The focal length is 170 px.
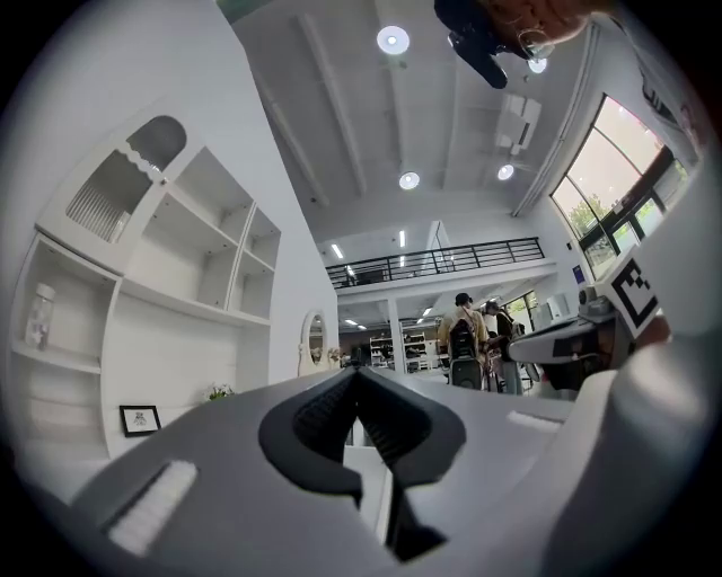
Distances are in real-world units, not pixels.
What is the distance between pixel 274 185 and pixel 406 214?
4883 millimetres

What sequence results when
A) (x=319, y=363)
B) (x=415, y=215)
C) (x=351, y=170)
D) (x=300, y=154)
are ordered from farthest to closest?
(x=415, y=215) > (x=351, y=170) > (x=300, y=154) > (x=319, y=363)

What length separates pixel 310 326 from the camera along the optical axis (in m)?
1.796

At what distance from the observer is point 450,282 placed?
428.5cm

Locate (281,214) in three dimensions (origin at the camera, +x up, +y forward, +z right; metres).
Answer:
(0.679, 1.482, -0.720)

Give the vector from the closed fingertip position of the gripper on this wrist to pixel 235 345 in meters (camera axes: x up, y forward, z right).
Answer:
(-0.296, 0.716, -0.707)

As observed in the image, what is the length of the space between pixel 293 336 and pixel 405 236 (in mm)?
5671

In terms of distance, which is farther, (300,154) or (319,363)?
(300,154)

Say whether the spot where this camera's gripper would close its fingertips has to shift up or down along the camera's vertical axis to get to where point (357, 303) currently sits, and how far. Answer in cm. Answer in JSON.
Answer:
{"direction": "down", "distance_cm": 47.6}

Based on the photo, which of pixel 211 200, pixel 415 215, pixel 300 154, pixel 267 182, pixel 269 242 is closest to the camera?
pixel 211 200

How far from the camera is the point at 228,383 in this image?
0.708 meters

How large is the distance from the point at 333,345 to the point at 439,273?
3.588 meters

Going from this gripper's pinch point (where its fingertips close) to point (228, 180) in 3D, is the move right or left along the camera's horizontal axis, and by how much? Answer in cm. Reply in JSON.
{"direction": "left", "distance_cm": 65.3}

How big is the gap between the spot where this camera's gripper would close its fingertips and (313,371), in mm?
1730

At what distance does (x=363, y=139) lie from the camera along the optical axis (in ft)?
12.522

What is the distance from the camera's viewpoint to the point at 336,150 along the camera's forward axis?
4.046 metres

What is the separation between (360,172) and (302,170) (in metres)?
1.774

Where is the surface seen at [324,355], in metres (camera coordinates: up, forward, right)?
(-0.849, 1.929, -0.386)

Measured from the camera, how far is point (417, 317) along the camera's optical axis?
587.7 centimetres

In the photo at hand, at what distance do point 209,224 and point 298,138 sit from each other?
4.910m

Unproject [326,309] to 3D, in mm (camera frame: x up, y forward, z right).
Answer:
(-343, 2357, -423)

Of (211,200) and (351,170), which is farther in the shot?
(351,170)

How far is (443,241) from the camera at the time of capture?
5.358m

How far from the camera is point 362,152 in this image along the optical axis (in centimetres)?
418.1

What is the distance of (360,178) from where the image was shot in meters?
4.870

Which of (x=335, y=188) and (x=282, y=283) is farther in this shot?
(x=335, y=188)

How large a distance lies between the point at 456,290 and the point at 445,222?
256.7 cm
